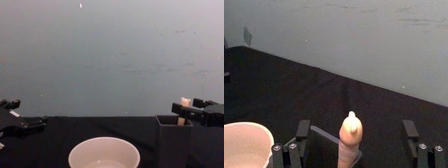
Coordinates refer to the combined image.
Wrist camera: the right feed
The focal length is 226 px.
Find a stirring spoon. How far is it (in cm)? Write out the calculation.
Position in the image: (350, 143)
Edges: (339, 141), (359, 143)
Apparent size = sqrt((359 - 339)**2 + (143 - 141)**2) = 20 px
Actual size ~ 1.5 cm
Depth = focal length * actual size / apparent size = 226 * 1.5 / 20 = 16.9 cm
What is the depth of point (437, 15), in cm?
37.8
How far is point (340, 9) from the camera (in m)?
0.51
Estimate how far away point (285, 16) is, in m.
0.64
